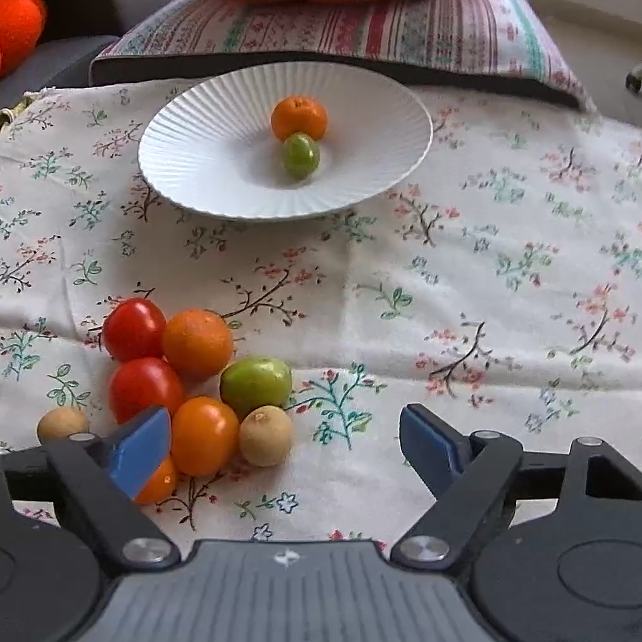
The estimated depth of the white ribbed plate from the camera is 13.7 inches.
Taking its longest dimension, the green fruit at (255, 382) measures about 1.4 inches.
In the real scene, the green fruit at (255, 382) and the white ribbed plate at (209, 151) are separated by 8.1 inches, point to point.
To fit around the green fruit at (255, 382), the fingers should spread 1.0 inches.
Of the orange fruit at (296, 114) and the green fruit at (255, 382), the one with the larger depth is the orange fruit.
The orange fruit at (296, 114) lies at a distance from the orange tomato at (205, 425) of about 9.3 inches.
